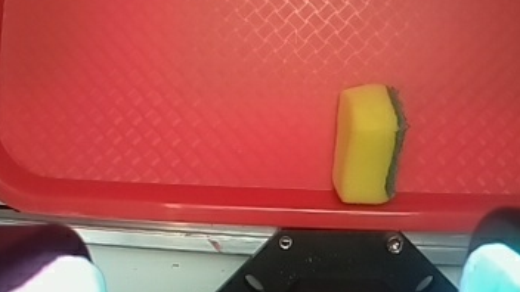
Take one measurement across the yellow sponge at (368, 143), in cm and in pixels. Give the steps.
True span ~ 6.8 cm
Endpoints: (364, 202), (374, 85)
Span in pixels = sqrt((374 - 364)**2 + (202 - 85)**2) = 117 px
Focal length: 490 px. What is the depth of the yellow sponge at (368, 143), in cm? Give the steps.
Depth = focal length * true span / span in pixels = 490 * 6.8 / 117 = 28.5 cm
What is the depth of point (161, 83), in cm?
30.4
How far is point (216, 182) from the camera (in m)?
0.298
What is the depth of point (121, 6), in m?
0.308
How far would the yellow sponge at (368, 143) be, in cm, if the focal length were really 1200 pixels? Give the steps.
Depth = focal length * true span / span in pixels = 1200 * 6.8 / 117 = 69.7 cm
